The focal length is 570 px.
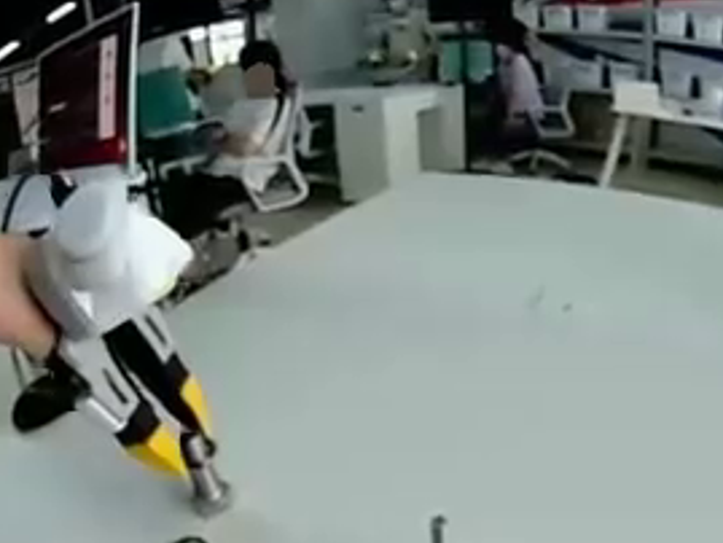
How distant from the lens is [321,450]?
437 mm

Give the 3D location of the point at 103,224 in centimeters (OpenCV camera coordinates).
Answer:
(-12.5, -2.8, 25.9)

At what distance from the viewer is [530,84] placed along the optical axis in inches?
167.50

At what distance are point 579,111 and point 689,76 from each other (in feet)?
4.175

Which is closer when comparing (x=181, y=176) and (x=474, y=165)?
(x=181, y=176)

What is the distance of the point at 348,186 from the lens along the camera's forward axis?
12.980ft

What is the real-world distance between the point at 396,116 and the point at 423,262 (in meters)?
3.155

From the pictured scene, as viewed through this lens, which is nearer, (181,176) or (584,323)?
(584,323)

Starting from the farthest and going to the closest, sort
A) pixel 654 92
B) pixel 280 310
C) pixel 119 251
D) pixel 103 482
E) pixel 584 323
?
pixel 654 92 → pixel 280 310 → pixel 584 323 → pixel 103 482 → pixel 119 251

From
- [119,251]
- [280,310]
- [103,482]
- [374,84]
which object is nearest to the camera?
[119,251]

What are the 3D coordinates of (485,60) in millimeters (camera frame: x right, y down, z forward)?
(912, -1665, 4131)

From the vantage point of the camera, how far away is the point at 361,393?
50.5cm

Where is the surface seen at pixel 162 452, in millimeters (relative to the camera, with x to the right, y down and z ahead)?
(-129, 111, 335)

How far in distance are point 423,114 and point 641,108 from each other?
1.728m

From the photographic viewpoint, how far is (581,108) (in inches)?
177.85

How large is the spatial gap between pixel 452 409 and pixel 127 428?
26.8 cm

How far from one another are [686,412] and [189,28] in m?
6.183

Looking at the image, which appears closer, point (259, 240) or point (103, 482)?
point (103, 482)

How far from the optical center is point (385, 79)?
499.4 centimetres

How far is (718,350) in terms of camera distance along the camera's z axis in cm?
50.6

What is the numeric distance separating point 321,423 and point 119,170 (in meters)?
0.475

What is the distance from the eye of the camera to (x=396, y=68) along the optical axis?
4937 mm

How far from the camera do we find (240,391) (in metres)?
0.533
